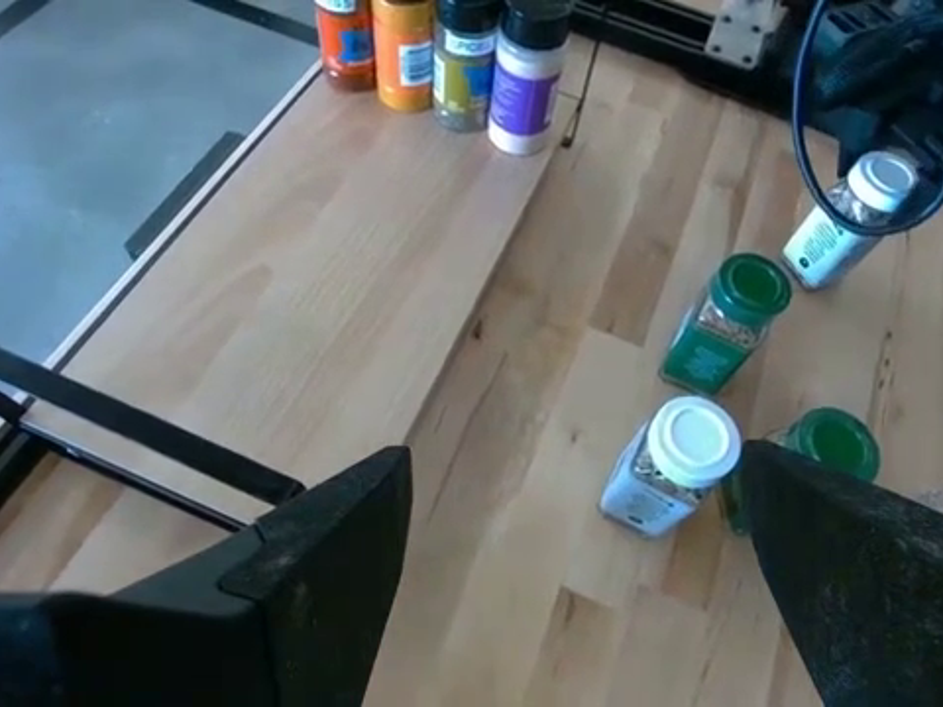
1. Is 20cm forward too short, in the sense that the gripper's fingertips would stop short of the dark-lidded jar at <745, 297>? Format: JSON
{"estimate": true}
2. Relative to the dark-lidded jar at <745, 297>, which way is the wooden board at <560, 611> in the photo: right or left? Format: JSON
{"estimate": "left"}
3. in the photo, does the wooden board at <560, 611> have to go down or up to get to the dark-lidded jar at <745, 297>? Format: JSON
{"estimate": "up"}
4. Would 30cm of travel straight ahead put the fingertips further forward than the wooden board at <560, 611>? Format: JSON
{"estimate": true}
